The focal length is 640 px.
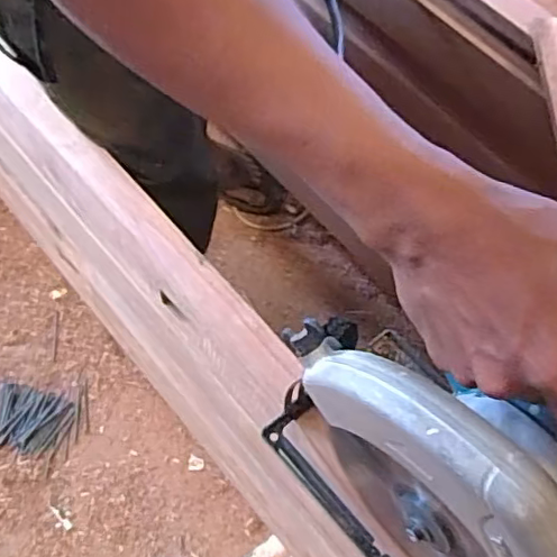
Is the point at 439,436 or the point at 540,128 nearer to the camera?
the point at 439,436

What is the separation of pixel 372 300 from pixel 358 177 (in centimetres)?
101.7

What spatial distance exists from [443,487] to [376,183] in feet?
0.44

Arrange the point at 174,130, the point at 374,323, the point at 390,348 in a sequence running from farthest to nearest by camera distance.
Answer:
1. the point at 374,323
2. the point at 174,130
3. the point at 390,348

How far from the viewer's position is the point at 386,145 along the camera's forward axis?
10.78 inches

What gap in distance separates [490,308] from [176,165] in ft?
1.30

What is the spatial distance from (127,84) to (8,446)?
30.84 inches

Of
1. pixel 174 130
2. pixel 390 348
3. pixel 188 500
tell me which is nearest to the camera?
pixel 390 348

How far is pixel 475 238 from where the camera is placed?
0.27 metres

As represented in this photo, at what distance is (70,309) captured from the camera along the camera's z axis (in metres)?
1.23

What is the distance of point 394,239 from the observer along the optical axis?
0.29m

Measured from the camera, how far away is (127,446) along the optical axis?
1.10 metres

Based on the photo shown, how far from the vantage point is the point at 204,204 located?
699 mm

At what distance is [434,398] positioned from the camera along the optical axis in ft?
0.93

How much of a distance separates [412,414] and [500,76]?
53.9 centimetres

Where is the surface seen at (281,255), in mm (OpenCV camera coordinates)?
(5, -43, 1291)

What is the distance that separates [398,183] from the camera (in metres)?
0.27

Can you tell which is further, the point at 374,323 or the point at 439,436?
the point at 374,323

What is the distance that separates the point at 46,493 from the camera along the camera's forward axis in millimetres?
1052

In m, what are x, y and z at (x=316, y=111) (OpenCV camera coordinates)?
(0.015, -0.068, 0.276)

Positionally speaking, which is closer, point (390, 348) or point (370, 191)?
point (370, 191)

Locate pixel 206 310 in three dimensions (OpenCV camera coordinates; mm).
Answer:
(-57, 26, 503)

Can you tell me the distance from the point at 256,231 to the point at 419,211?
3.450 ft
